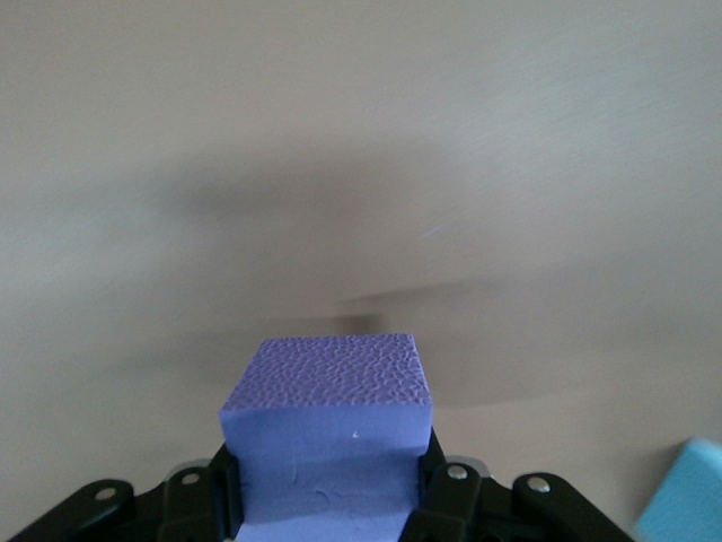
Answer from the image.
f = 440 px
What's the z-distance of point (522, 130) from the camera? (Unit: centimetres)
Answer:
About 19.1 cm.
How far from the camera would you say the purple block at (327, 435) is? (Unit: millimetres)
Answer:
I'd estimate 121 mm.
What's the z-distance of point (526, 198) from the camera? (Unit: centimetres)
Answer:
About 19.8 cm from the camera.
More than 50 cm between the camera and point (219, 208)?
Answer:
no
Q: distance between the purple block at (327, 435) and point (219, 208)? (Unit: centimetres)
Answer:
My estimate is 12.9 cm.
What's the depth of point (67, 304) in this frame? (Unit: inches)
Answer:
8.8 in or so.
